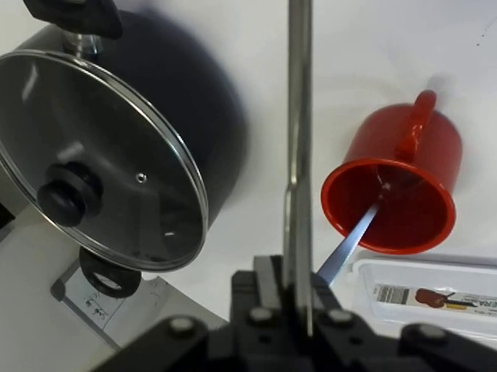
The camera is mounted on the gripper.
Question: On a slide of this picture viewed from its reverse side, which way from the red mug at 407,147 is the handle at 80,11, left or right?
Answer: right

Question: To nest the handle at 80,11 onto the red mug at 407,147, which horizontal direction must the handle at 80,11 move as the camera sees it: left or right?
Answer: right

